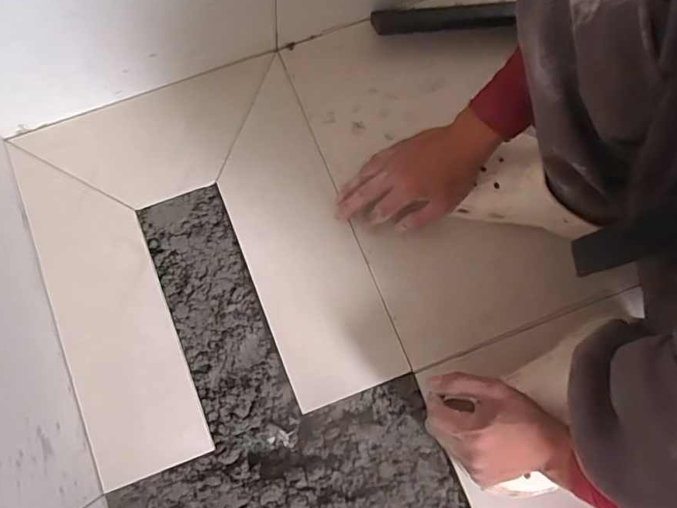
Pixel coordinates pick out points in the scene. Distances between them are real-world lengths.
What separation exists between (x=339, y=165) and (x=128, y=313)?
301 mm

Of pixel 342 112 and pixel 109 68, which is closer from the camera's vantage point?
pixel 109 68

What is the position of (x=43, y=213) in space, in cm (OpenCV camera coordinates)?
(-34.9, -4.8, 57.8)

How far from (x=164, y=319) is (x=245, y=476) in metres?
0.192

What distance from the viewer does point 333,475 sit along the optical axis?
1.845 ft

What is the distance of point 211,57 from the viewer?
1.997ft

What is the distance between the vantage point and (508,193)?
0.577 metres

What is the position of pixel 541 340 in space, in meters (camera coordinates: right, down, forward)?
(0.222, 0.096, 0.602)

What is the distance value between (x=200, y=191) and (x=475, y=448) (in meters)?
0.401

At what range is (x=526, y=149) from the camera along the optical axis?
580 mm

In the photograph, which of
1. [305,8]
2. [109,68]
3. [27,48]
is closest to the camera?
[27,48]

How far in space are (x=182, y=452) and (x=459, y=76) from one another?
546 mm

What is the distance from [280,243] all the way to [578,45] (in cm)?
35.3

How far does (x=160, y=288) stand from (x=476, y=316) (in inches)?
14.28

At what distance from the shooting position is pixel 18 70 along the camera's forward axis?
494mm

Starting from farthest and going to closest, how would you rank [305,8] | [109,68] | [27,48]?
[305,8] → [109,68] → [27,48]

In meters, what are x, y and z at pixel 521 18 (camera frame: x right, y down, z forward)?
(0.128, -0.168, 0.383)

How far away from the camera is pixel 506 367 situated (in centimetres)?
59.5

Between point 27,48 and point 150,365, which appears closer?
point 27,48

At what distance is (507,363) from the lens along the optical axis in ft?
1.956

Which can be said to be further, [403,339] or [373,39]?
[373,39]

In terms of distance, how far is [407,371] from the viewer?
1.917 feet

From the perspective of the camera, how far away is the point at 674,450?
0.708 ft
